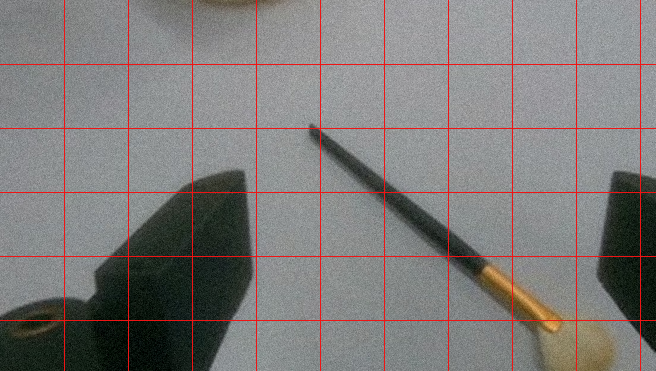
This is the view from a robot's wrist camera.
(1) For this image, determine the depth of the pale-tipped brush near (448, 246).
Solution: 21.2 cm
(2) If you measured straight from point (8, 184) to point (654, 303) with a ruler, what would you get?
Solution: 25.4 cm
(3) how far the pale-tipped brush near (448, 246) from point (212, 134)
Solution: 12.5 cm
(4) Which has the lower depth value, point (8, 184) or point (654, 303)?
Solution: point (654, 303)
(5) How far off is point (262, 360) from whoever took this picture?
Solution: 19.1 cm
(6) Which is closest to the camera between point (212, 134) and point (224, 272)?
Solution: point (224, 272)
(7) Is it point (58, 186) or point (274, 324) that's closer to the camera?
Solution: point (274, 324)
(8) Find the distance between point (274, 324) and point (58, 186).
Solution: 11.9 cm
